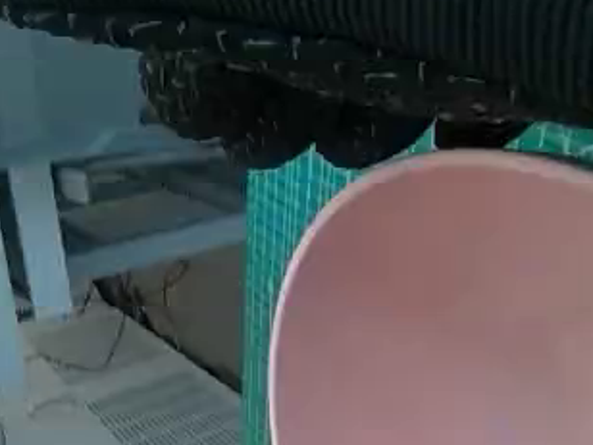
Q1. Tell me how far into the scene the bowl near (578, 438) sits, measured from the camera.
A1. approx. 15.3 cm

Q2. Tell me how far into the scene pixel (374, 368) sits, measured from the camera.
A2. approx. 14.9 cm

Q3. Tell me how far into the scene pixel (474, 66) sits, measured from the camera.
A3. approx. 6.5 cm

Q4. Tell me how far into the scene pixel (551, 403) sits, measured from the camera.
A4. approx. 15.2 cm

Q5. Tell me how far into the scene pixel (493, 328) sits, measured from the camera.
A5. approx. 14.5 cm

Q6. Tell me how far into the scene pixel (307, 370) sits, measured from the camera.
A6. approx. 14.7 cm

